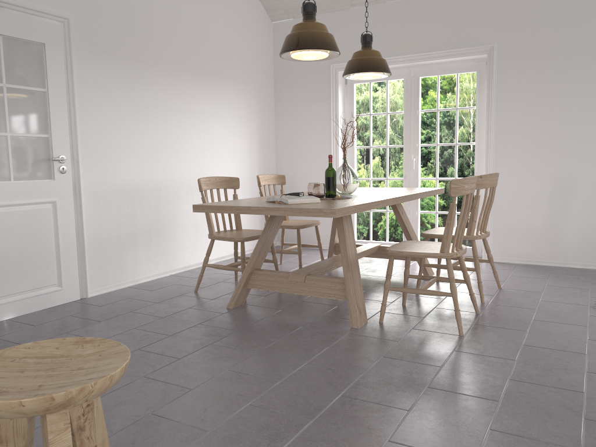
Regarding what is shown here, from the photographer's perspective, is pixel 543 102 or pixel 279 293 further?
pixel 543 102

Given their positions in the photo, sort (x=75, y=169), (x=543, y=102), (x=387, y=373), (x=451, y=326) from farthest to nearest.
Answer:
1. (x=543, y=102)
2. (x=75, y=169)
3. (x=451, y=326)
4. (x=387, y=373)

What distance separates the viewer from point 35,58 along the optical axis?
3.55 m

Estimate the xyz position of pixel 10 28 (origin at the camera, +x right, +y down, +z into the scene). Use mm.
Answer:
(-1878, -1270, 3367)

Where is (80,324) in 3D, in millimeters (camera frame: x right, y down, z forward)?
(-1388, 643, 3286)

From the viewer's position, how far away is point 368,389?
7.44ft

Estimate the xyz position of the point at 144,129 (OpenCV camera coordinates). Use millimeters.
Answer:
(-1306, -801, 4397)

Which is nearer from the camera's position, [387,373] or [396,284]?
[387,373]

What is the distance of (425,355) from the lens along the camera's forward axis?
104 inches

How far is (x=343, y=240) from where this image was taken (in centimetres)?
331

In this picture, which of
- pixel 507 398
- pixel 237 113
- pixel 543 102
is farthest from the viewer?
pixel 237 113

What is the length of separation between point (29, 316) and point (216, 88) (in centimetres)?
281

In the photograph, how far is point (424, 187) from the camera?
5.57m

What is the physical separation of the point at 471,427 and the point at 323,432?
1.82 feet

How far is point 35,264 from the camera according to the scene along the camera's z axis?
11.8ft

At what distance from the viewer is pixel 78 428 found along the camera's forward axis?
1.44m

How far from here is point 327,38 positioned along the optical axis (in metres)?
3.32

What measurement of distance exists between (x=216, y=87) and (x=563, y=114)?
3.29 meters

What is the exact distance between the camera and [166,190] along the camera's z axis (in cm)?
465

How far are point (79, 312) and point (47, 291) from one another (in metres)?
0.32

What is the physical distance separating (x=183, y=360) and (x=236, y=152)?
3.23m

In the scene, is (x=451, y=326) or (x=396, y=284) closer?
(x=451, y=326)

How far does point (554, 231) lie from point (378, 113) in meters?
2.19
